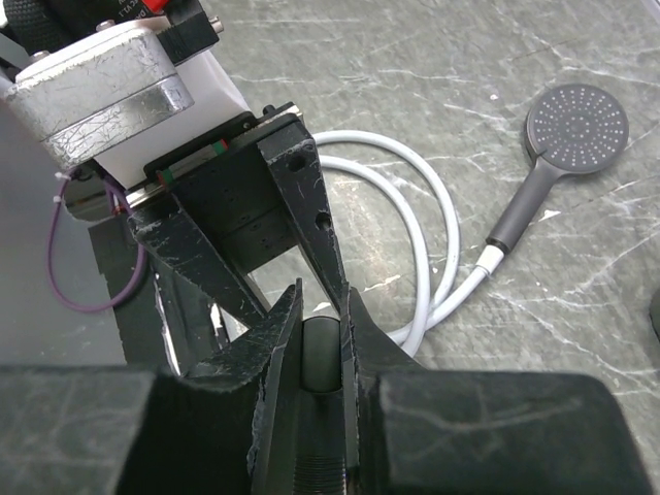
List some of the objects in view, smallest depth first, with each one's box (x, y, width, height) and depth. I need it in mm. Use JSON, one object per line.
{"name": "white shower hose", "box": [314, 130, 190, 226], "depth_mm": 466}
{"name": "gray shower head", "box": [526, 85, 103, 89], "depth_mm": 498}

